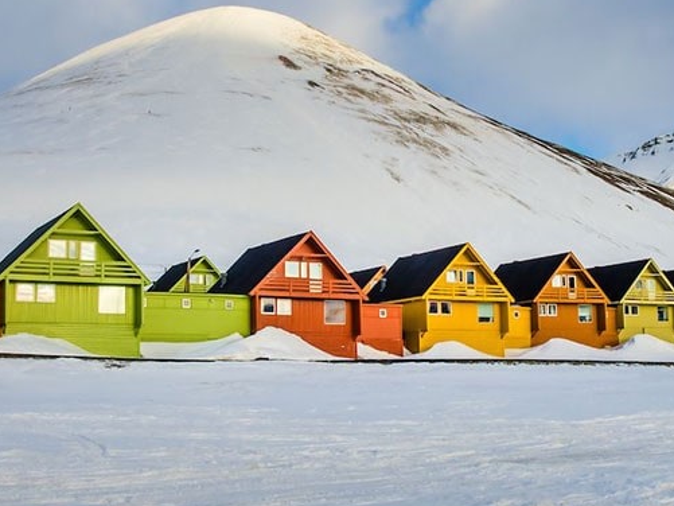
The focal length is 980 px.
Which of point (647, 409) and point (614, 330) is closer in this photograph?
point (647, 409)

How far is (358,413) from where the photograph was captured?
80.8 feet

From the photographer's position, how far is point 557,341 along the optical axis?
193 ft

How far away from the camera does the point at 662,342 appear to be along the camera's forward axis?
6257cm

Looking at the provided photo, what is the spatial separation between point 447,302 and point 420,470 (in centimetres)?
4102

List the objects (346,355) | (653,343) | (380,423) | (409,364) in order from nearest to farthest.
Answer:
1. (380,423)
2. (409,364)
3. (346,355)
4. (653,343)

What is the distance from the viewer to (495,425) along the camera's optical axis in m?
22.1

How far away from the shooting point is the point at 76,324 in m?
45.6

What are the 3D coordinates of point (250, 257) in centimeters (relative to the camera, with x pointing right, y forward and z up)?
(-490, 5625, -27)

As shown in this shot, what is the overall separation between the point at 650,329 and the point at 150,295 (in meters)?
34.6

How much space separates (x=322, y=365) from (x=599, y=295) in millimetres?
29537

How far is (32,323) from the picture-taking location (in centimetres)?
4488

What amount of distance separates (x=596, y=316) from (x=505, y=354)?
904 cm

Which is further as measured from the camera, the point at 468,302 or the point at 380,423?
the point at 468,302

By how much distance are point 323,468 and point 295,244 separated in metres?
35.5

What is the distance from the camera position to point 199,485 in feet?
47.6

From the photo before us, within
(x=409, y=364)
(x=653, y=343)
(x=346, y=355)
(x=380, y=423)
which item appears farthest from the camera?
(x=653, y=343)

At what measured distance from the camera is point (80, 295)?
45.8 m

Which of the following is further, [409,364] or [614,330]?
[614,330]

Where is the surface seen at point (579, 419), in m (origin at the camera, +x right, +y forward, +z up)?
(5.86, 23.66, -4.02)

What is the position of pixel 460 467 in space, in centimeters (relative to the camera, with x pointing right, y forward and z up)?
(201, 1599, -349)

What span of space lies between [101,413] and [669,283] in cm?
5073

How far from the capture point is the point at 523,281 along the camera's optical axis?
211 ft
